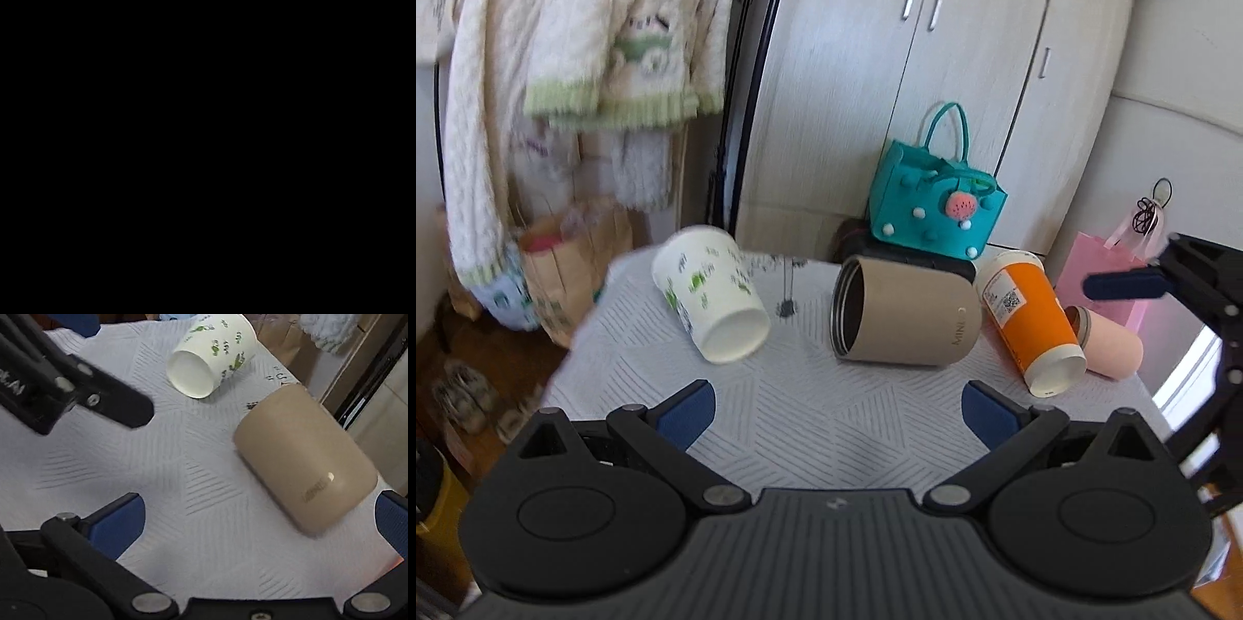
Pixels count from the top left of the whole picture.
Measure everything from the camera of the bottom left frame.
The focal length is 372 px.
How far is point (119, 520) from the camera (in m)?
0.107
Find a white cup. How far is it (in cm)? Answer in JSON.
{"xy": [213, 359], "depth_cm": 32.6}
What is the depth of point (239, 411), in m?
0.364
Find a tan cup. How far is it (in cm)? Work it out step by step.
Location: (305, 459)
Edge pixels: (257, 403), (349, 512)
Size in pixels = sqrt((349 - 257)^2 + (512 - 403)^2) = 143 px
True size ≈ 10.6 cm
Distance = focal length * true size / size in pixels = 372 * 10.6 / 143 = 27.6 cm
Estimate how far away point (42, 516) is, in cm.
20.8
